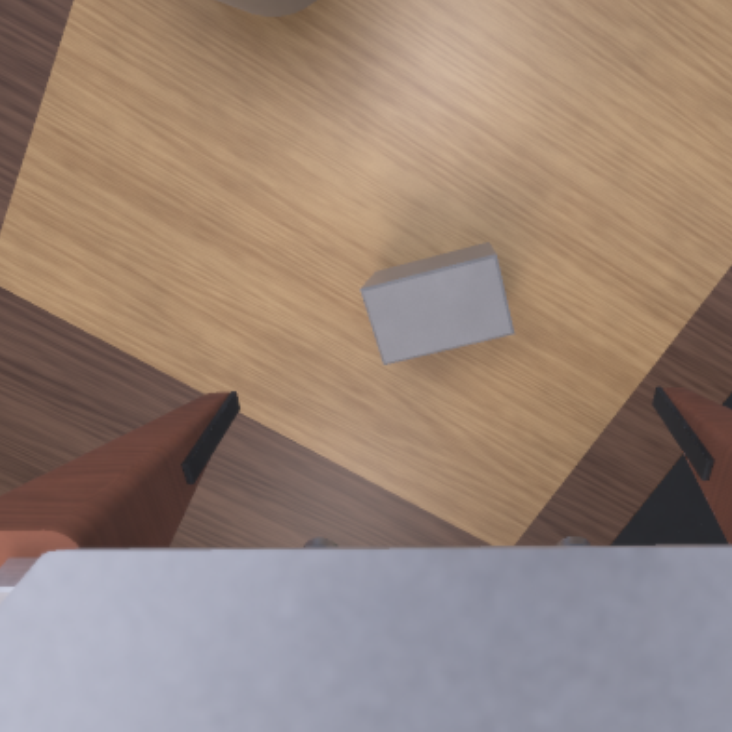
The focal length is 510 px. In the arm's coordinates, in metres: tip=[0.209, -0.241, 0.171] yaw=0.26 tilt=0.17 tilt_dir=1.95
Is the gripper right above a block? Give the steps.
Block: at (438, 304)
Going straight down, the gripper lands at: (447, 324)
Offset right in the image ≈ -0.003 m
Offset up in the image ≈ 0.008 m
Image right, in the arm's axes = (cos(yaw), sin(yaw)) = (cos(0.26), sin(0.26)) = (0.966, 0.257)
Image up, in the arm's axes = (-sin(yaw), cos(yaw)) = (-0.257, 0.966)
Move = offset right · image right + offset up · image up = -0.003 · (0.966, 0.257) + 0.008 · (-0.257, 0.966) = (-0.005, 0.007) m
Goal = tip + move = (0.209, -0.241) + (-0.005, 0.007) = (0.204, -0.234) m
Length of the move = √((-0.005)² + 0.007²) = 0.009 m
Lined up (within 0.02 m)? 0.009 < 0.02, so yes
